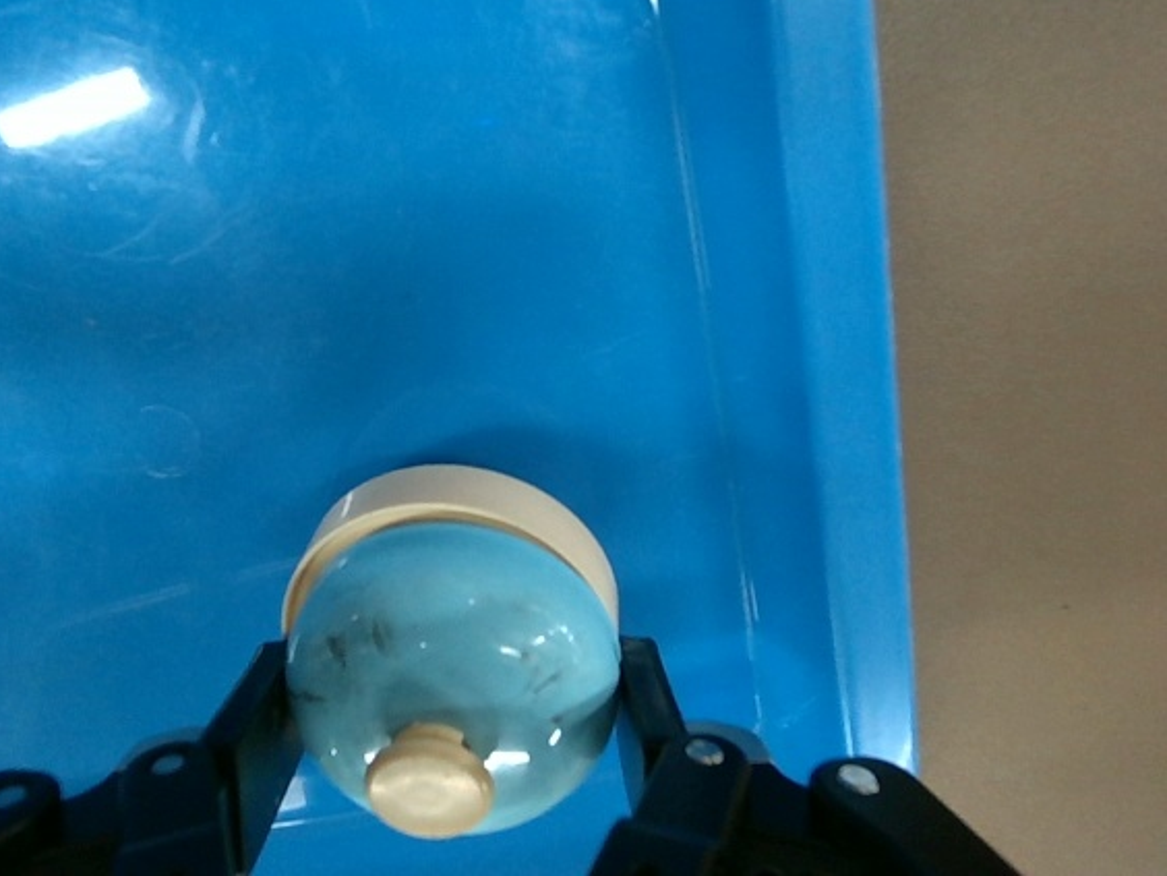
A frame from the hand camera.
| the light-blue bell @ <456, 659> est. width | 5.5 cm |
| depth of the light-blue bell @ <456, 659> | 12.1 cm |
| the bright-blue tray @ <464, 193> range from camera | 14.7 cm |
